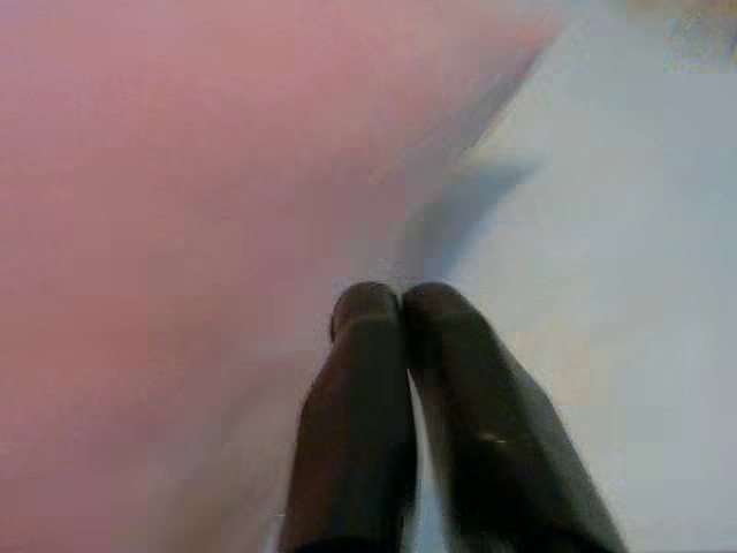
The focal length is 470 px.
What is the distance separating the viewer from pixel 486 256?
9.92 inches

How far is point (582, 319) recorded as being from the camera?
21.6 centimetres

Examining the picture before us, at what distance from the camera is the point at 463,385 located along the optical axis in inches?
2.50

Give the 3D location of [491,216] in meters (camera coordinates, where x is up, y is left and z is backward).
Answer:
(0.034, -0.073, -0.281)

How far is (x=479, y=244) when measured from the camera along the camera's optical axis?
0.260 metres

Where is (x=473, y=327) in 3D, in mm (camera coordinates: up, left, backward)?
(-9, -16, -74)

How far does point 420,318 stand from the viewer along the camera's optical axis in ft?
0.270

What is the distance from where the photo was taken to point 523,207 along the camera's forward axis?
0.940ft

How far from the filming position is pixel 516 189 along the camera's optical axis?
30.2 cm

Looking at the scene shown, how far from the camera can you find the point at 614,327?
212mm

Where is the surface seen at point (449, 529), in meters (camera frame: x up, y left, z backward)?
(-0.038, -0.012, -0.068)

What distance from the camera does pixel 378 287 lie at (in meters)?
0.091
